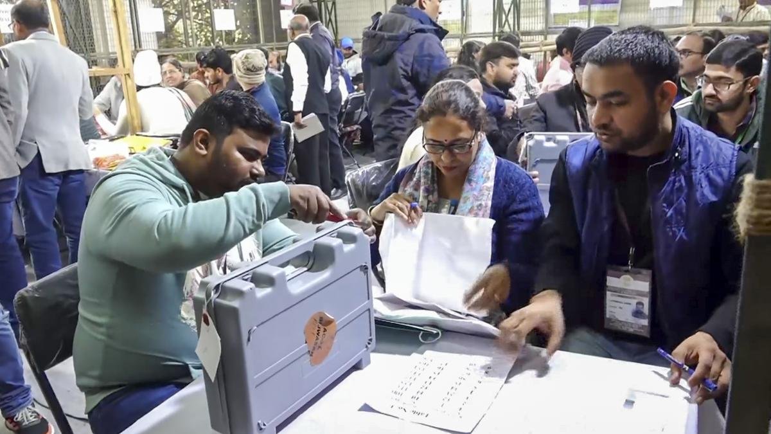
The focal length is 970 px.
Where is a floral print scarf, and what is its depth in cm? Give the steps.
Pixel: (471, 188)
Edges: (398, 191), (494, 180)
Apparent size = sqrt((494 - 398)**2 + (191 - 180)**2) = 97 px
Actual size ~ 28.9 cm
Depth = focal length * actual size / apparent size = 970 * 28.9 / 97 = 289.0 cm
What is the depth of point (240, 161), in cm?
253.9
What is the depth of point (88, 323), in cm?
247.1
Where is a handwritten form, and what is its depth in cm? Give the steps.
Pixel: (435, 257)
Edges: (383, 265), (491, 249)
Apparent size = sqrt((491 - 383)**2 + (265 - 249)**2) = 109 px
Actual size ~ 30.0 cm
Depth = focal length * actual size / apparent size = 970 * 30.0 / 109 = 267.0 cm
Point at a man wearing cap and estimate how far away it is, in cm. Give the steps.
Pixel: (567, 96)
Edges: (544, 131), (601, 26)
Apparent size = sqrt((601 - 544)**2 + (131 - 26)**2) = 119 px
Actual size ~ 51.6 cm
Depth = focal length * actual size / apparent size = 970 * 51.6 / 119 = 420.6 cm
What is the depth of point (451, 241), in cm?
268.0
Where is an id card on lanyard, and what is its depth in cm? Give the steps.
Pixel: (628, 291)
Edges: (617, 191), (631, 333)
Apparent size = sqrt((631 - 617)**2 + (333 - 191)**2) = 143 px
Actual size ~ 38.2 cm
Depth = focal length * actual size / apparent size = 970 * 38.2 / 143 = 259.1 cm
